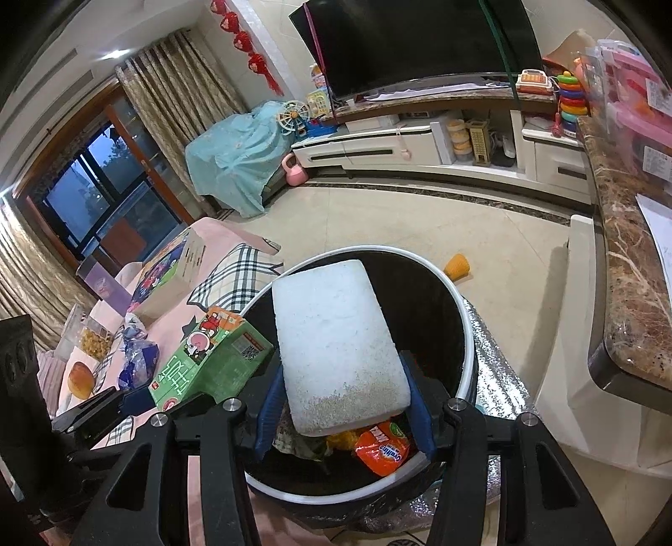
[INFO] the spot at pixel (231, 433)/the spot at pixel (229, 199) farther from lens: The spot at pixel (229, 199)
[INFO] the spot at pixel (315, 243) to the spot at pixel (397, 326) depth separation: 1023 mm
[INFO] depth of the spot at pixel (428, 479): 106 mm
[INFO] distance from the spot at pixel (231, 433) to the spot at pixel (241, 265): 337 mm
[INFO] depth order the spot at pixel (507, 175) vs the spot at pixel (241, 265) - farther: The spot at pixel (507, 175)
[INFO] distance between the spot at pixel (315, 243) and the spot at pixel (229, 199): 1121 mm
